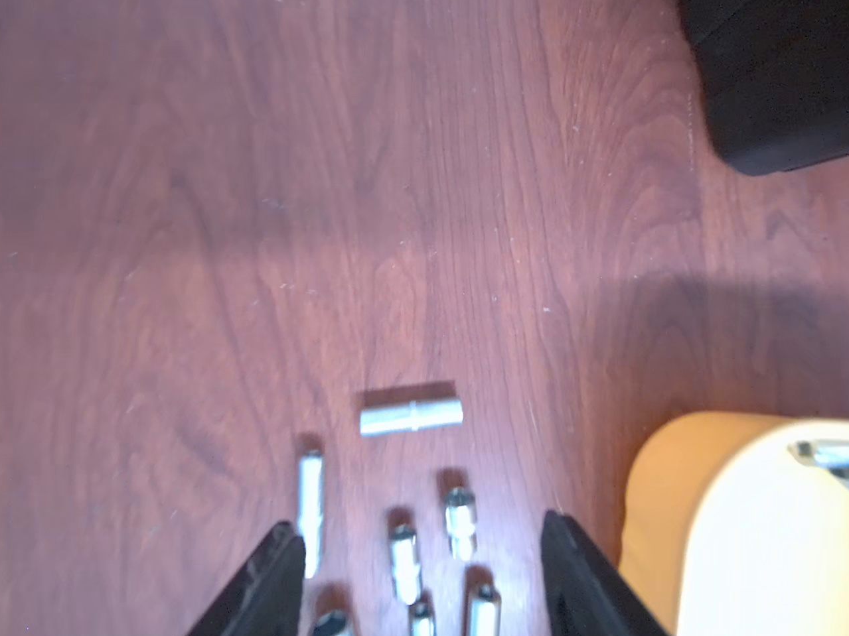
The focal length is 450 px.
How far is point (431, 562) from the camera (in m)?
0.21
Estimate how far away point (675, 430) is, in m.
0.20
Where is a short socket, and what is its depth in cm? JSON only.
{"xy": [461, 512], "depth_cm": 20.0}
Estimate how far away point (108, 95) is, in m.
0.21
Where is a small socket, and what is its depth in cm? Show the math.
Location: (311, 462)
Endpoints: (308, 578), (312, 450)
Apparent span = sqrt((312 - 308)**2 + (578 - 450)**2) = 128 px
Actual span ~ 5.6 cm
Depth = focal length * actual span / apparent span = 450 * 5.6 / 128 = 19.7 cm
